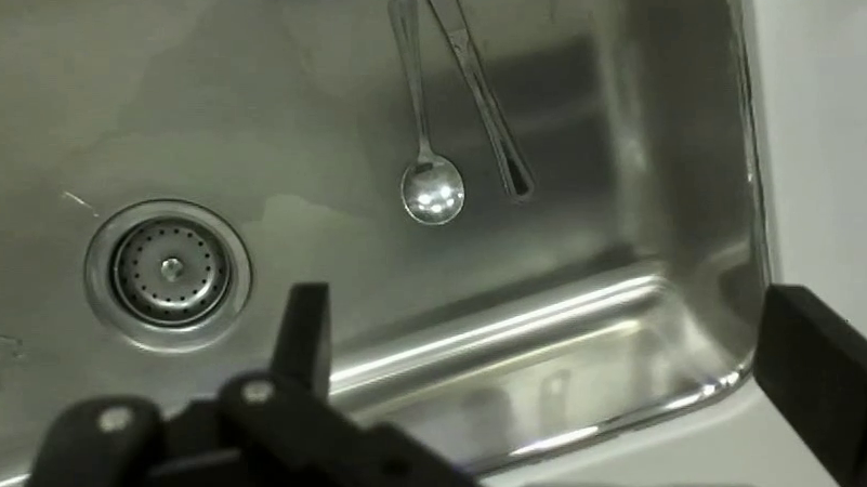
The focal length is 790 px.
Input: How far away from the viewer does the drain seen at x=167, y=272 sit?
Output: Approx. 21.8 inches.
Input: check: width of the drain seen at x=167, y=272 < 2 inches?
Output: No.
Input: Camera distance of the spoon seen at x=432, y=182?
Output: Approx. 21.8 inches.
